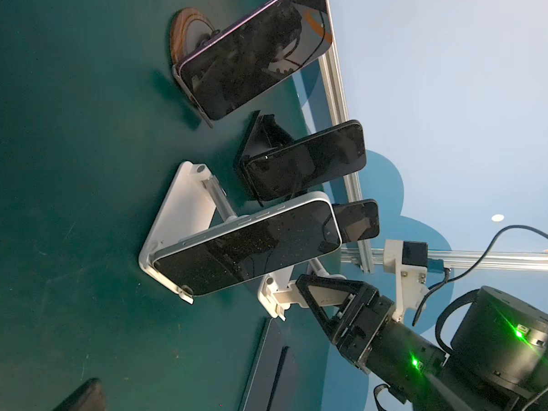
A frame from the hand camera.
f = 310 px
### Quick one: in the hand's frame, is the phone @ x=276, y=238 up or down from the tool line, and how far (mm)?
down 43mm

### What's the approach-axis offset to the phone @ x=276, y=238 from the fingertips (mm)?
roughly 138mm

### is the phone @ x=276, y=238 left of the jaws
no

